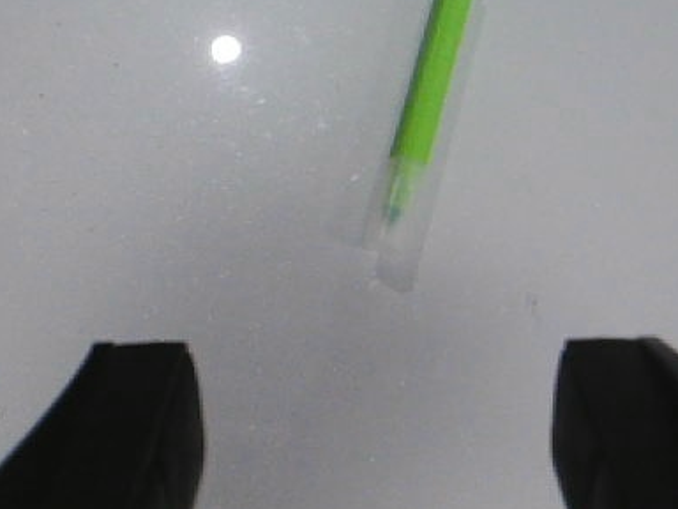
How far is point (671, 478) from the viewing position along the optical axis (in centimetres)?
8.8

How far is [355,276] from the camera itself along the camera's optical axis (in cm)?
33.7

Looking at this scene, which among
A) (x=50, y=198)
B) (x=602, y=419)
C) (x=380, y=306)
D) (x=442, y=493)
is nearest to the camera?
(x=602, y=419)

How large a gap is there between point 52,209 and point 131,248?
38 mm

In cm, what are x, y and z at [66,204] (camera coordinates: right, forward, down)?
(-11.0, 35.3, -2.1)

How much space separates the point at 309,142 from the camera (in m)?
0.35

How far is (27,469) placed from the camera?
0.09 m

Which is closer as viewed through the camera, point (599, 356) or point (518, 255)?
point (599, 356)

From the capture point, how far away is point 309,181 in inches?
13.75

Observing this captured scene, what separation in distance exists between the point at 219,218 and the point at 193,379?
23.8cm

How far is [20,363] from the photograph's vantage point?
336mm

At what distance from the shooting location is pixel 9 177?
35.8 centimetres

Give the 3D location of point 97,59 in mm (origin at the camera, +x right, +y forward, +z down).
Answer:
(-104, 372, -84)

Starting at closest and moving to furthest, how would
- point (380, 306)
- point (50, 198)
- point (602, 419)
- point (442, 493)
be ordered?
1. point (602, 419)
2. point (442, 493)
3. point (380, 306)
4. point (50, 198)

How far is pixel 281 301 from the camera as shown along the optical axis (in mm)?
336

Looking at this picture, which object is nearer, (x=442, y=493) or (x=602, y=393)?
(x=602, y=393)

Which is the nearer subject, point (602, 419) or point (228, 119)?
point (602, 419)

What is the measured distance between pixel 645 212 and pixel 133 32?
0.744 feet

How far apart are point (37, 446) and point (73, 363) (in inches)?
9.93

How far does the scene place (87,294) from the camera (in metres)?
0.34

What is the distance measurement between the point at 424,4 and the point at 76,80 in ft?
0.50

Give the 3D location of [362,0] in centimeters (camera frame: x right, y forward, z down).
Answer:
(1.0, 37.2, -11.1)

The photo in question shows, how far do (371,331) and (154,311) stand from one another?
0.08m
